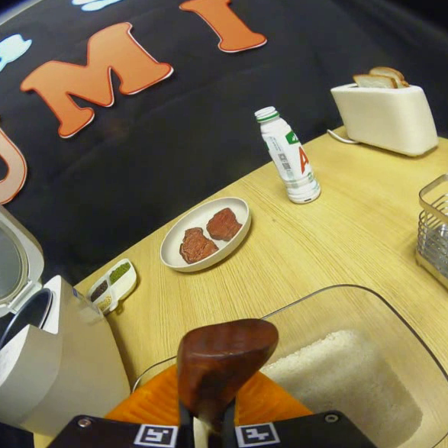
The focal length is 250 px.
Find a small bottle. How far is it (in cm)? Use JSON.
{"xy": [288, 156], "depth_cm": 35.0}
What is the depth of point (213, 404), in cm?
8.0
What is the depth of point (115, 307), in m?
0.493
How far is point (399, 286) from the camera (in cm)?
21.2
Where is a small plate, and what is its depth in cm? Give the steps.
Position in the image: (200, 214)
Edges: (162, 261), (249, 209)
Span in the image = √((249 − 162)² + (261 − 209)²) = 101 px
True span ≈ 20.9 cm
Distance from the camera = focal length × true span ÷ span in the image = 250 × 20.9 ÷ 101 = 51.7 cm
